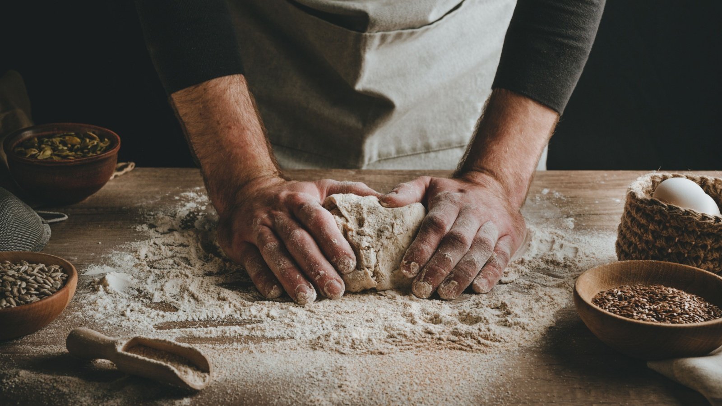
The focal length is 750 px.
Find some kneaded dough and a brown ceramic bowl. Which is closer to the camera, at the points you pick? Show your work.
Kneaded dough: pixel (375, 239), depth ≈ 76.1 cm
Brown ceramic bowl: pixel (63, 170), depth ≈ 87.8 cm
Depths: 76.1 < 87.8
Answer: kneaded dough
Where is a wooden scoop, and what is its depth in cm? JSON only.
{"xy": [145, 357], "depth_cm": 61.2}
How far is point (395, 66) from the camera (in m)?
1.01
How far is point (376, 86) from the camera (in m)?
1.00
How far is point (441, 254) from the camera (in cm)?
74.8
